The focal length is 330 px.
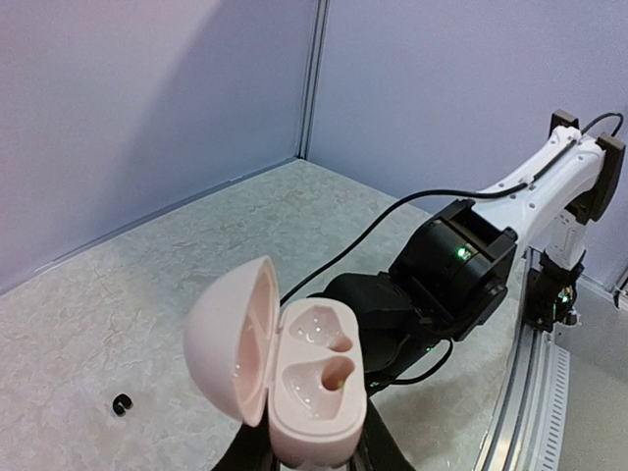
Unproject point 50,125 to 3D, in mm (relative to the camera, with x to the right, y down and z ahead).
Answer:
(-431, -175, 417)

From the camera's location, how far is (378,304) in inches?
7.65

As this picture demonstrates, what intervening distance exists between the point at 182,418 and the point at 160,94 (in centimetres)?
56.5

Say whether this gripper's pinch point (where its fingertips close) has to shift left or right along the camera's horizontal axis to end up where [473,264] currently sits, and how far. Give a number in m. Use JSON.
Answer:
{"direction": "right", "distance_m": 0.114}

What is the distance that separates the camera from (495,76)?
0.647 meters

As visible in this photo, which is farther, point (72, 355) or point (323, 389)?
point (72, 355)

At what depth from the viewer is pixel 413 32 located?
2.353 ft

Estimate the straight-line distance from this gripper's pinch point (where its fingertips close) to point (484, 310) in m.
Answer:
0.171

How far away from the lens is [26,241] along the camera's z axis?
1.481 feet

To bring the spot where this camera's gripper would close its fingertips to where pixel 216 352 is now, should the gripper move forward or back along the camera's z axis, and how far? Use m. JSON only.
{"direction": "back", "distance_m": 0.029}

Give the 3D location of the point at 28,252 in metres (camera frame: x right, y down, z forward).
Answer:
(-0.518, 0.040, 0.461)

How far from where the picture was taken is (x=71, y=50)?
388 mm

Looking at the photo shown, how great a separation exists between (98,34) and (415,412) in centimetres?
74.6

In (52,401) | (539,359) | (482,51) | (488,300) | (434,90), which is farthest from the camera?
(434,90)

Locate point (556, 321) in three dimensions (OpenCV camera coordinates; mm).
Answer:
(491, 181, 529)

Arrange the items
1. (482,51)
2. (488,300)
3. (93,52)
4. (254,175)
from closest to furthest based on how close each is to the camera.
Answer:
(488,300) → (93,52) → (482,51) → (254,175)

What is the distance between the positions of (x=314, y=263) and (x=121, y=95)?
475mm

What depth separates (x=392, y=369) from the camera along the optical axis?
0.814 feet

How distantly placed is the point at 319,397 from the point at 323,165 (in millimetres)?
1019

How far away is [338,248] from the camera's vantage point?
649mm

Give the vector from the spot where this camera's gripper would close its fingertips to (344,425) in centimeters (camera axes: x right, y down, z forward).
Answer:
(0.7, -1.3, -3.2)

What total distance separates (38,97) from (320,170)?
0.740 meters

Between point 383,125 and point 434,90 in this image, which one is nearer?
point 434,90

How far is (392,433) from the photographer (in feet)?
1.141

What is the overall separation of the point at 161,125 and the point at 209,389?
26.16 inches

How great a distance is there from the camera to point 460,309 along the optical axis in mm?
219

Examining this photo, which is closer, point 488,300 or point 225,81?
point 488,300
